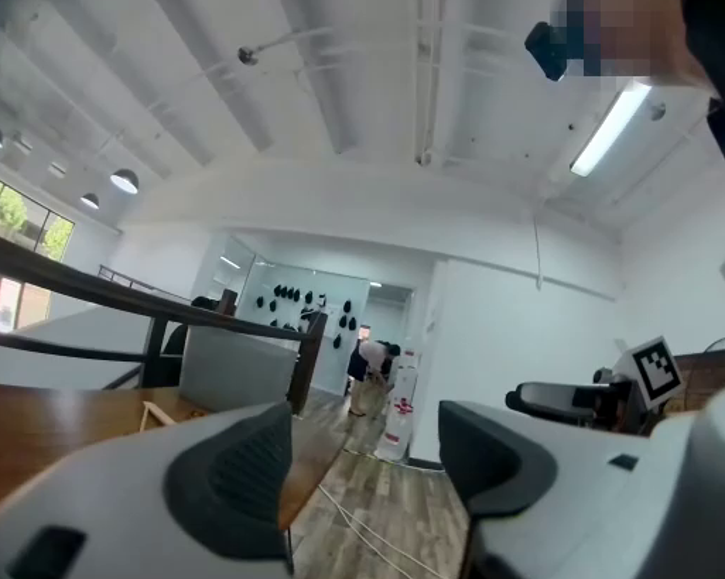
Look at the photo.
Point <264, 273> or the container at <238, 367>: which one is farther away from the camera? Point <264, 273>
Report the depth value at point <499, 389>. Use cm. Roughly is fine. 170 cm
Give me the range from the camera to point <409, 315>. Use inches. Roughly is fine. 157 in
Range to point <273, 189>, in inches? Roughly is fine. 111 in
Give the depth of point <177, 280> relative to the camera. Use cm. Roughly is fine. 302 cm
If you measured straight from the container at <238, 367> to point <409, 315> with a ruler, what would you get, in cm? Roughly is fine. 366 cm
